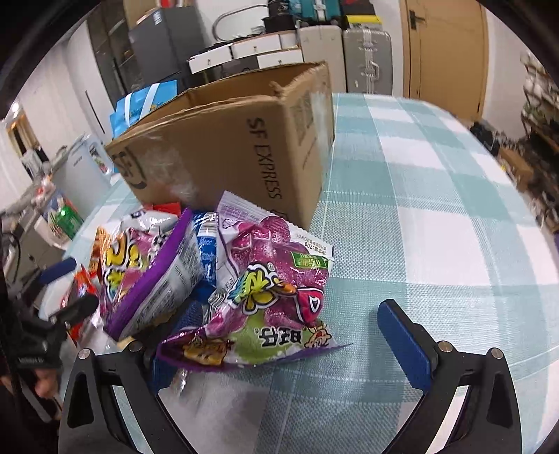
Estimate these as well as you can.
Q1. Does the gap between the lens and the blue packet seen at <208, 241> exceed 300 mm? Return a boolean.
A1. False

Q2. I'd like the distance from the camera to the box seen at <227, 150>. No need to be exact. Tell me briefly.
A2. Roughly 114 mm from the viewpoint.

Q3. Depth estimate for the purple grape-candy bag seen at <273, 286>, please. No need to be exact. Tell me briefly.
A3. That's 95 mm.

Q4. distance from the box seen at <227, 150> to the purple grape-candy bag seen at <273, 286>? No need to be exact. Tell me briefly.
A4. I'd say 81 mm.

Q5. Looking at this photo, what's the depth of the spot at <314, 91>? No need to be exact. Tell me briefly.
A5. I'd estimate 129 mm.

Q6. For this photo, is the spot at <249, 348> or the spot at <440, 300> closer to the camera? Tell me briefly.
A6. The spot at <249, 348> is the nearer one.

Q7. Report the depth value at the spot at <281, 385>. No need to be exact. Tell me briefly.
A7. I'd say 105 mm.

